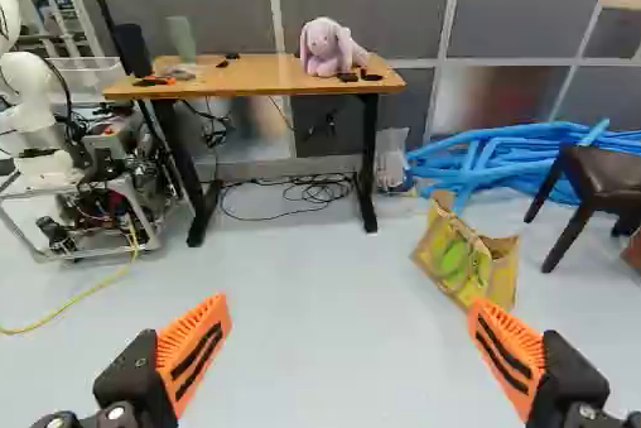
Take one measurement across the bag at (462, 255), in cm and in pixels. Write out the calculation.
True span ≈ 41.9 cm
Edge pixels: (425, 233), (515, 288)
Apparent span = √((515 - 425)² + (288 - 233)²) = 105 px
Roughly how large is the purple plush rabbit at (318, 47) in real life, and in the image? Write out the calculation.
True span ≈ 19.8 cm
Edge pixels: (300, 53), (351, 39)
Apparent span = √((351 - 300)² + (53 - 39)²) = 53 px
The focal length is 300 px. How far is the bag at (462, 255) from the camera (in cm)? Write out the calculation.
Depth = focal length × true span / apparent span = 300 × 41.9 / 105 = 119.7 cm
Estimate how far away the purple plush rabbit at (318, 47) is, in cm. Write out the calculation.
Depth = focal length × true span / apparent span = 300 × 19.8 / 53 = 112.1 cm
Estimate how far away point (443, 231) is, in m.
1.264
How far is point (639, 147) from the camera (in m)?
1.727
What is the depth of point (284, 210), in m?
1.703
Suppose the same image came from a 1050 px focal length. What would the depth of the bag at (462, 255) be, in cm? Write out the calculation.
Depth = focal length × true span / apparent span = 1050 × 41.9 / 105 = 419.0 cm
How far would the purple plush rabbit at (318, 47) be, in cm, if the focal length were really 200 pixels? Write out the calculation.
Depth = focal length × true span / apparent span = 200 × 19.8 / 53 = 74.7 cm
